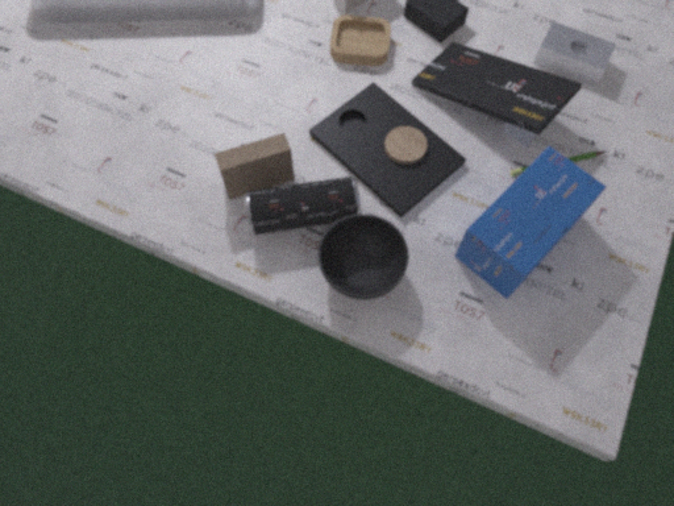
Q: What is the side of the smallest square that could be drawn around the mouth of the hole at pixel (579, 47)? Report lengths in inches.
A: 1.0
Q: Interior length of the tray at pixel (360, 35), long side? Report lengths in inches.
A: 2.6
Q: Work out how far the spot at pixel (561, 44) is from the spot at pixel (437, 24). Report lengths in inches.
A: 6.8
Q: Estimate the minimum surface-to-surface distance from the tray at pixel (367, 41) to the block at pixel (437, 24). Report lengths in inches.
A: 1.5
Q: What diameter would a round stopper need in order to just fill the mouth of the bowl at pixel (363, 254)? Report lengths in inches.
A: 3.8
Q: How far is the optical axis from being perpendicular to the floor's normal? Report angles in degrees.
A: 65
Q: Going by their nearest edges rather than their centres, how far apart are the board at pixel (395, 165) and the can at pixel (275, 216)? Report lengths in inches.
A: 0.8
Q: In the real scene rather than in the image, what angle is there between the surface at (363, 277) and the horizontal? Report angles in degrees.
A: 0
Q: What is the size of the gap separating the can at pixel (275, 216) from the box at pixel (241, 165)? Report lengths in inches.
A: 0.6
